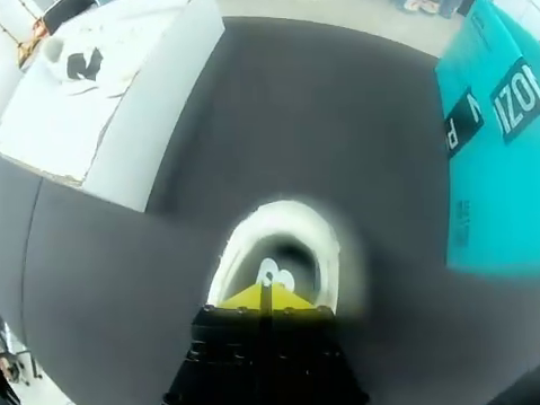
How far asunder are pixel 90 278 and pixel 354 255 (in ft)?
1.010

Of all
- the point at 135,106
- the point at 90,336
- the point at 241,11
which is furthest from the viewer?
the point at 241,11

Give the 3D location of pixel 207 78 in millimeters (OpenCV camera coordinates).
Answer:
(-80, -158, 268)

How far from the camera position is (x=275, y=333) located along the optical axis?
0.076 meters

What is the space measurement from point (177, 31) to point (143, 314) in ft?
1.003

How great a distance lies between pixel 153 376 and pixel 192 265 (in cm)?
15.2

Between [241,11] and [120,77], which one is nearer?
[120,77]

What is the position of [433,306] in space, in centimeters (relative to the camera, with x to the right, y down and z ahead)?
(17.4, 11.2, 19.2)

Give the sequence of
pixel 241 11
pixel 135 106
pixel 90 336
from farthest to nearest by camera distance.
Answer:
pixel 241 11
pixel 90 336
pixel 135 106

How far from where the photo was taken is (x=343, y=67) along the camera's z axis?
0.258m

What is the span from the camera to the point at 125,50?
22.2cm

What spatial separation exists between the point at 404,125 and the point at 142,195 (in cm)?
30.3

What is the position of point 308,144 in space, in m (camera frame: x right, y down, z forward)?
(0.039, -0.059, 0.238)

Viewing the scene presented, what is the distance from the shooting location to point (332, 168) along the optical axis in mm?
231

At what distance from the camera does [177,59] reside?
21.2 centimetres

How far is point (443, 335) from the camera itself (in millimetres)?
182

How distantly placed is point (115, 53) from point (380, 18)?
14.97 inches

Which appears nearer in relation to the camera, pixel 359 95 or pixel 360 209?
pixel 360 209

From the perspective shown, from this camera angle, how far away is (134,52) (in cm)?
22.7

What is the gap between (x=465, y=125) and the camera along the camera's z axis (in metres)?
0.185

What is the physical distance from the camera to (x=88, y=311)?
0.707 feet

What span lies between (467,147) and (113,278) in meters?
0.418

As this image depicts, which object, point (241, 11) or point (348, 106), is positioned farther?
point (241, 11)
